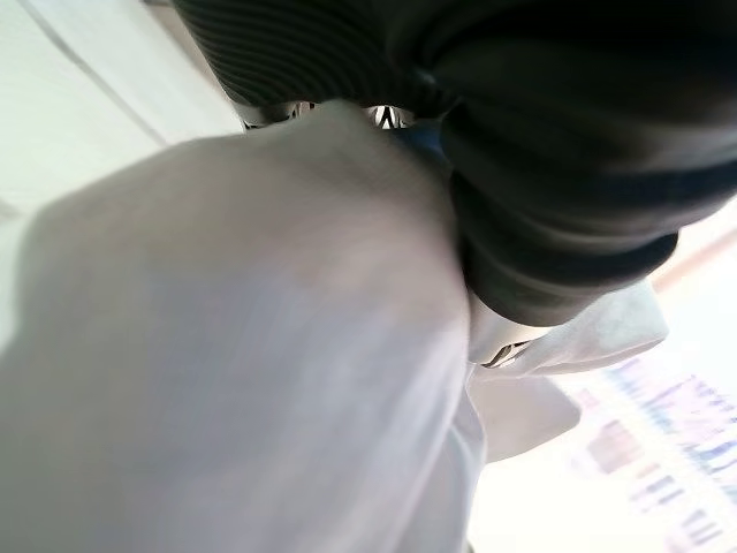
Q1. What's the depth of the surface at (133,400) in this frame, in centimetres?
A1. ~7.4 centimetres

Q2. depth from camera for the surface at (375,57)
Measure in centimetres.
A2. ~6.4 centimetres

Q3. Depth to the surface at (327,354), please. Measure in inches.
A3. ~3.4 inches

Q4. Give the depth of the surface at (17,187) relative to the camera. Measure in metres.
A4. ~0.277 metres

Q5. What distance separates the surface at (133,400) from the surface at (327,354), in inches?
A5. ~1.6 inches

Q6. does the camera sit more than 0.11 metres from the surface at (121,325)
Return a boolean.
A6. false

